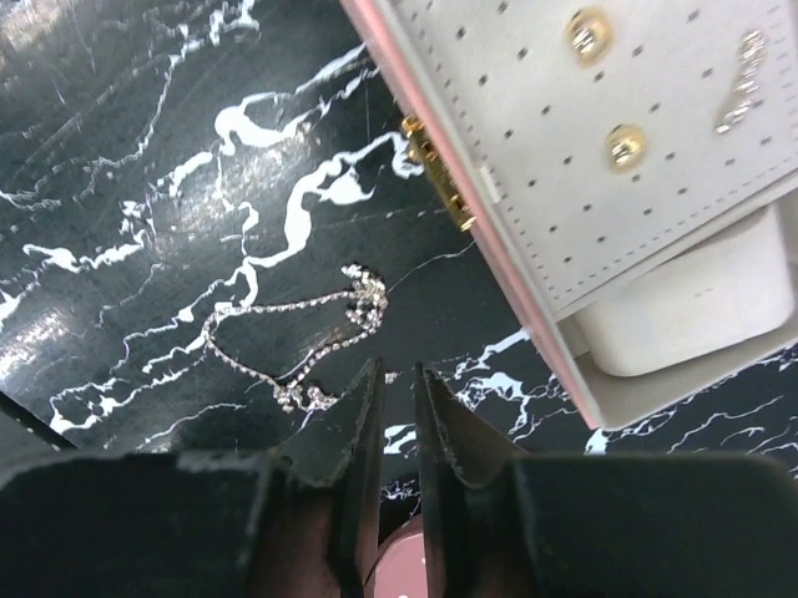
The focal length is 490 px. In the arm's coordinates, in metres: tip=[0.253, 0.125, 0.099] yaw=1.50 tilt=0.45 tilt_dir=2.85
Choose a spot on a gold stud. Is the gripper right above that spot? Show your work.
Gold stud: at (589, 31)
Where the gripper would land: (378, 265)
Gap right in the picture ≈ 0.053 m
Gap up in the picture ≈ 0.091 m
Picture right, in the arm's axes = (cos(yaw), sin(yaw)) = (cos(1.50), sin(1.50)) = (0.071, 0.997)
Picture up, in the arm's axes = (-sin(yaw), cos(yaw)) = (-0.997, 0.071)
Move = gap right * picture right + gap up * picture up = 0.053 * (0.071, 0.997) + 0.091 * (-0.997, 0.071) = (-0.087, 0.059) m
New position = tip + move = (0.253, 0.125) + (-0.087, 0.059) = (0.166, 0.184) m
Length of the move = sqrt((-0.087)^2 + 0.059^2) = 0.105 m
Lined up (within 0.02 m)? 0.105 >= 0.02, so no
